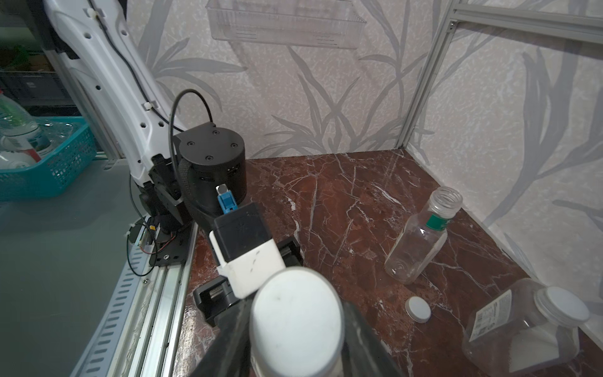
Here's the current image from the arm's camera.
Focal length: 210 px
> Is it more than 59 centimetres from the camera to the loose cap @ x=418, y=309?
no
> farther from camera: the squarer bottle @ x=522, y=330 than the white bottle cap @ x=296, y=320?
yes
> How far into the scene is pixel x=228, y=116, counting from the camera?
The depth is 69.3 centimetres.
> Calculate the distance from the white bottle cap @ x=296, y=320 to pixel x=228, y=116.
About 70.5 centimetres, straight-line.
